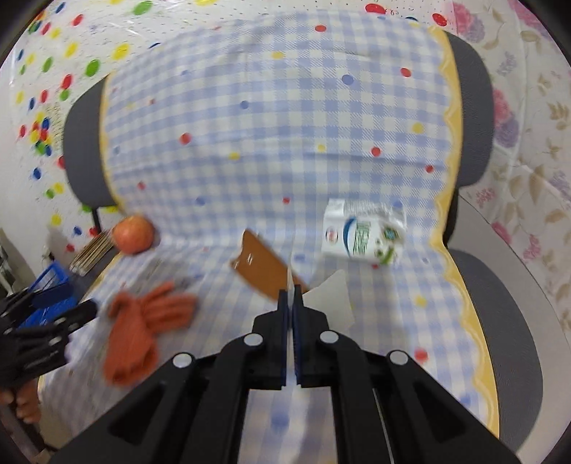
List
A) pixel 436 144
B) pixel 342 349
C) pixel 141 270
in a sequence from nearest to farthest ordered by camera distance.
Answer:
1. pixel 342 349
2. pixel 436 144
3. pixel 141 270

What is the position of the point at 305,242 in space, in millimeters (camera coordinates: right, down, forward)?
(28, 15, 321)

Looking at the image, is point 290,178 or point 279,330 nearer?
point 279,330

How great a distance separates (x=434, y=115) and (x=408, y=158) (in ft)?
0.248

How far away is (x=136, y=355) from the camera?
148 millimetres

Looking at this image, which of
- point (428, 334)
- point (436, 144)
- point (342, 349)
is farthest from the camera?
point (436, 144)

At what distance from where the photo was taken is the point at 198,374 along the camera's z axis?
0.062 meters

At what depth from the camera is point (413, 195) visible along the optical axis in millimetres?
280

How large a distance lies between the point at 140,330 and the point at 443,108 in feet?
1.437

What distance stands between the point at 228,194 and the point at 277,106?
14.0 cm

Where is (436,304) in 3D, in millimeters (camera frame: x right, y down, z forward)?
(177, 82, 208)

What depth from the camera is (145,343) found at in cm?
15.8

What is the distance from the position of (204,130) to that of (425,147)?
29.2 cm

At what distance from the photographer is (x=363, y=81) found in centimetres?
22.1

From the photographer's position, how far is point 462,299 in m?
0.201

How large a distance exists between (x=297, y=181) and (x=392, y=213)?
12.9 cm

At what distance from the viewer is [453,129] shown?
0.216 metres

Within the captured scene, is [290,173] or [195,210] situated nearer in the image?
[290,173]

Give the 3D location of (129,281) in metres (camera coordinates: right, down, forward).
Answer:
(-0.243, 0.074, 0.281)

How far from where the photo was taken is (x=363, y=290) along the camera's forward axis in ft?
0.802

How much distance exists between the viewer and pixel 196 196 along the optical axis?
0.314m

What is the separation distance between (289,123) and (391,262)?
220mm
